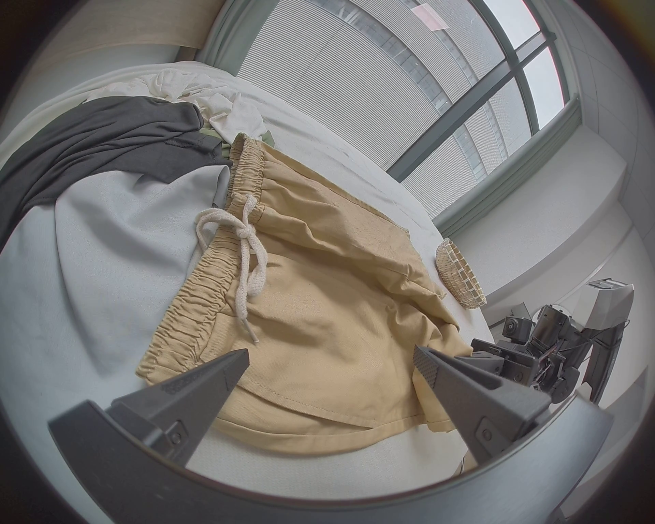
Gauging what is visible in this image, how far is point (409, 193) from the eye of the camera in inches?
51.48

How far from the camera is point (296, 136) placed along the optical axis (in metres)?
0.422

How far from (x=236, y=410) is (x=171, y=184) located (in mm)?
177

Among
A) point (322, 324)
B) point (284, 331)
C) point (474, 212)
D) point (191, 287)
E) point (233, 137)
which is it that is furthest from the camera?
point (474, 212)

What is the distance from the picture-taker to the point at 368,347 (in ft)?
0.605

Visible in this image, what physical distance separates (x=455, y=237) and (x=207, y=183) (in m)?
2.254

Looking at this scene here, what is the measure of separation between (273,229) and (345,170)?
415mm

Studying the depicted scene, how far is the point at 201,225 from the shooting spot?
13.2 centimetres

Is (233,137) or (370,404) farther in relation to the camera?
(233,137)

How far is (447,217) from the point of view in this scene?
1.528m

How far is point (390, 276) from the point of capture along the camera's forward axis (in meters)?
0.216

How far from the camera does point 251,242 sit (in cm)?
13.9

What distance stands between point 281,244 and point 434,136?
59.79 inches

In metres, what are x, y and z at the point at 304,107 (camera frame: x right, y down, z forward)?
(-0.139, -0.956, 0.870)

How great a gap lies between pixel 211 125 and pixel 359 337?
0.361 meters

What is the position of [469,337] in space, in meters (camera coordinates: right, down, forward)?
(0.411, 0.217, 0.401)

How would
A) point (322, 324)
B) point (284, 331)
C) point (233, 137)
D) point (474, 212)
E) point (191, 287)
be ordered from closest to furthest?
point (191, 287) → point (284, 331) → point (322, 324) → point (233, 137) → point (474, 212)

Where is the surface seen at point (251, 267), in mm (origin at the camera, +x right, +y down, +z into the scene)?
(-61, 4, 136)

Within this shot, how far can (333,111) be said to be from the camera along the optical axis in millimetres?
919

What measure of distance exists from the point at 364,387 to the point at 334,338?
5.6 centimetres

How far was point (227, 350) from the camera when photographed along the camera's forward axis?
99mm

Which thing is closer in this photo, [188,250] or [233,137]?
[188,250]
